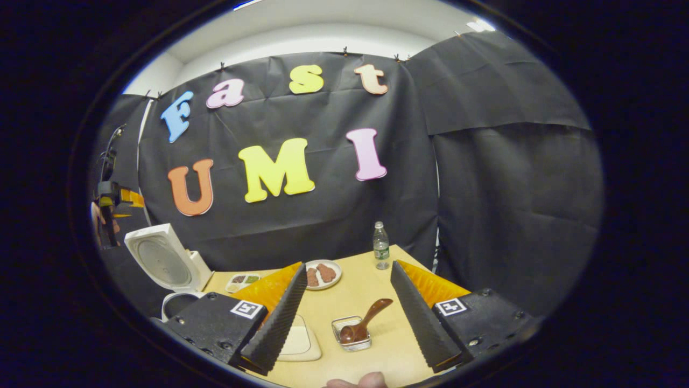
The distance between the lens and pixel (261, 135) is 74.0 cm.
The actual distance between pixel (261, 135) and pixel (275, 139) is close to 8.1 cm.
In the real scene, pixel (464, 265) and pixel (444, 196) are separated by 51.7 cm, point to point.
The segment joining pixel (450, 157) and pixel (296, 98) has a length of 94.7 cm.
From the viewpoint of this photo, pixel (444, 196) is 93.5 cm away.
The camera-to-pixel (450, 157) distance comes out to 84.9 cm.
